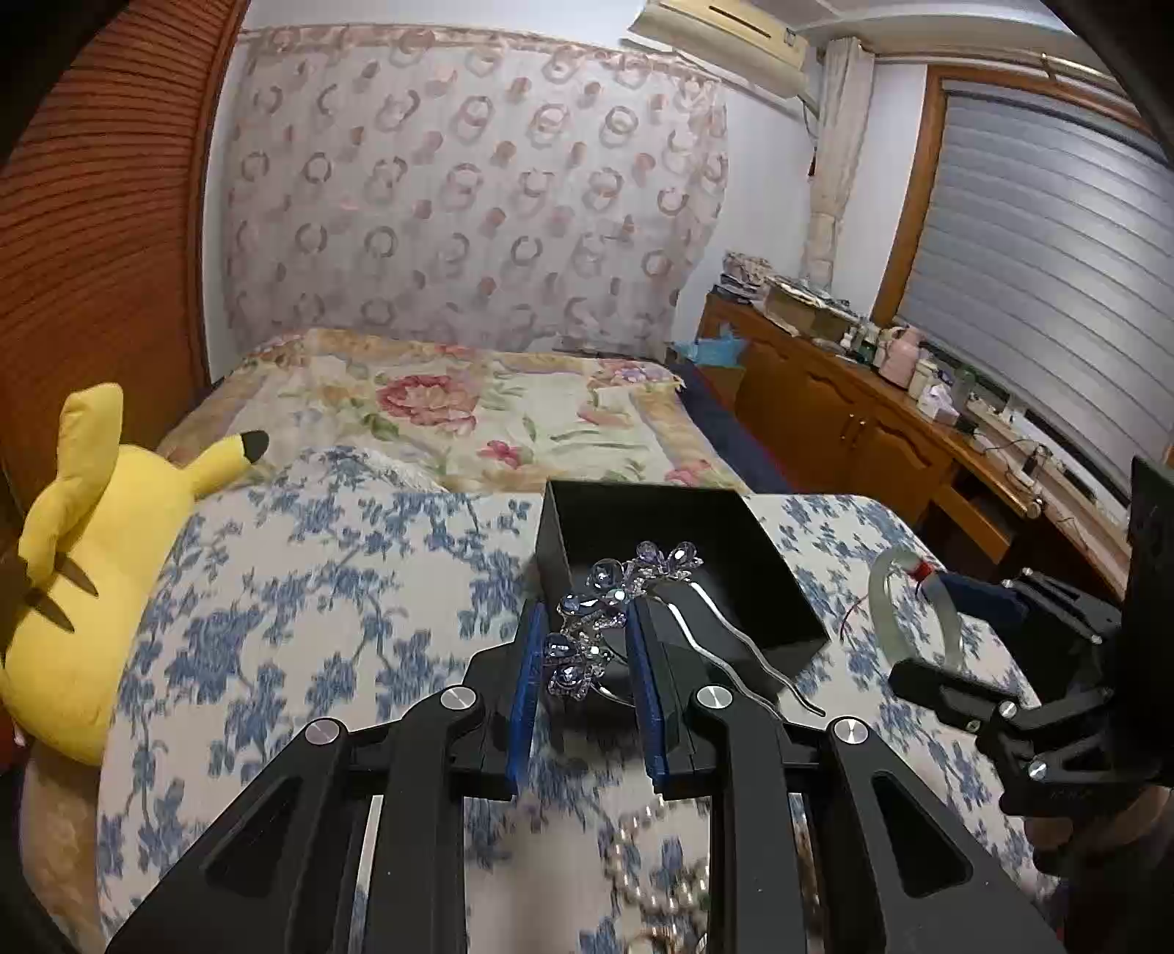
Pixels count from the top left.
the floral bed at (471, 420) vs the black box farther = floral bed
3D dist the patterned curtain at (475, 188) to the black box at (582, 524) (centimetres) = 189.3
